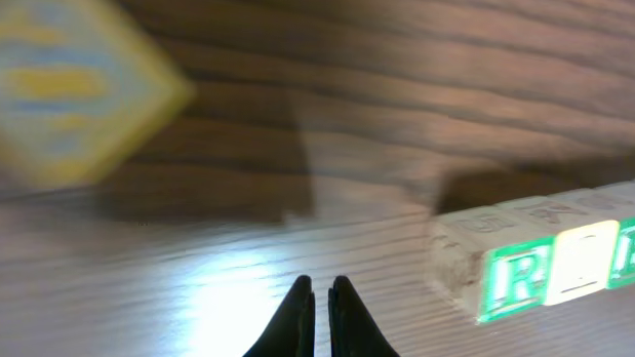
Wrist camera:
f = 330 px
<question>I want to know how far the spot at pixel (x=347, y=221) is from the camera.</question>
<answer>12.1cm</answer>
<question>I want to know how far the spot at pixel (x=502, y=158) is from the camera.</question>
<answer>13.7cm</answer>
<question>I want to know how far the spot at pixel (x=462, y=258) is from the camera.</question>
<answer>11.7cm</answer>
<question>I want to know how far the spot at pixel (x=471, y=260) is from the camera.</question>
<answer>11.2cm</answer>
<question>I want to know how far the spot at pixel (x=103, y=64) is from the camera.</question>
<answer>6.1cm</answer>
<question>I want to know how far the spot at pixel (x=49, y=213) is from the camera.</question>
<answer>9.1cm</answer>
